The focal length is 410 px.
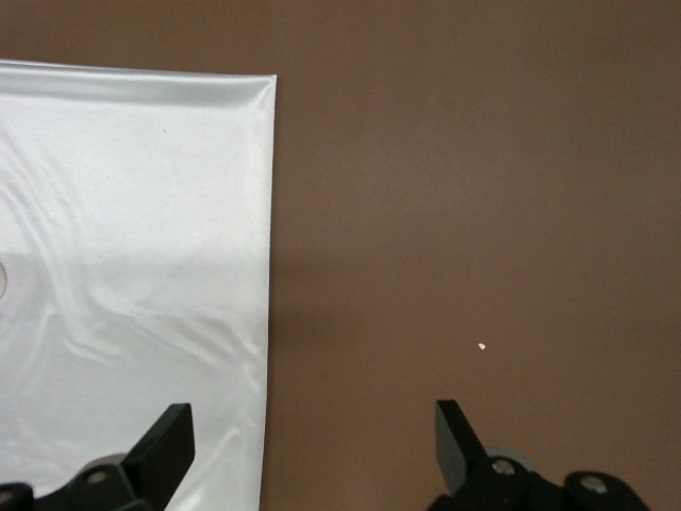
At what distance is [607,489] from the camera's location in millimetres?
92

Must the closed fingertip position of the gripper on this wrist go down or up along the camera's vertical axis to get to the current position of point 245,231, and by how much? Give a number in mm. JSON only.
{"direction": "up", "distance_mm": 95}

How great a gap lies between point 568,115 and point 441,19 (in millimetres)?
215

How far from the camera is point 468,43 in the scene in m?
0.55

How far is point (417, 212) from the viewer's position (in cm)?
56.8

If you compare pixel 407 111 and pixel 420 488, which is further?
pixel 420 488

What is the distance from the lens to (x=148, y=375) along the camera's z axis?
591 millimetres

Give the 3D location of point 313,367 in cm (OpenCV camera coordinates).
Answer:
(-4.3, 15.9, 59.1)

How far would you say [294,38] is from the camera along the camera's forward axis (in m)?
0.55

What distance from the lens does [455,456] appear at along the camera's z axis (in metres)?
0.12

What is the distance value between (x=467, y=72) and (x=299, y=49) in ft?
0.74

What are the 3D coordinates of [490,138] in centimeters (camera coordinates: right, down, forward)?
(20.0, -16.1, 55.7)

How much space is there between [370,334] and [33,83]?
0.57 m

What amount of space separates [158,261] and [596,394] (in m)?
0.66

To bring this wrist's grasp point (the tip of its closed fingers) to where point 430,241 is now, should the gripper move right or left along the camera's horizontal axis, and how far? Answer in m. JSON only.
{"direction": "right", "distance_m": 0.132}

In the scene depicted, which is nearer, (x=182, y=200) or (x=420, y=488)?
(x=182, y=200)

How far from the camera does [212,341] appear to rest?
585 mm

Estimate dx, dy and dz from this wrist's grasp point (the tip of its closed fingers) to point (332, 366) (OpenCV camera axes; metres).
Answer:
(-0.004, 0.097, 0.427)

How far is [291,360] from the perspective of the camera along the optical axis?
1.936 feet

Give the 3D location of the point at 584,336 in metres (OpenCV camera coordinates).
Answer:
(0.345, 0.114, 0.583)

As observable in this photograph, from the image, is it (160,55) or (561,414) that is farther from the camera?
(561,414)

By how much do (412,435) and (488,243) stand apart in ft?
0.98

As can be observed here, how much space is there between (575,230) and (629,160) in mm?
119

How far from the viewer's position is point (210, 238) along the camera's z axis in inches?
22.51

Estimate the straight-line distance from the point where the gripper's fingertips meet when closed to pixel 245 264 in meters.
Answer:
0.43
